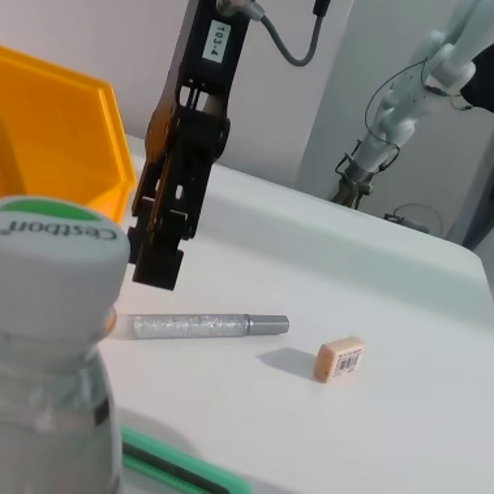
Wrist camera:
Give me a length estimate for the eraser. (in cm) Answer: My estimate is 3.5 cm.
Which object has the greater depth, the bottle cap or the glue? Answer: I'd go with the glue.
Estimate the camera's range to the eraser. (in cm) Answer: Around 48.3 cm.
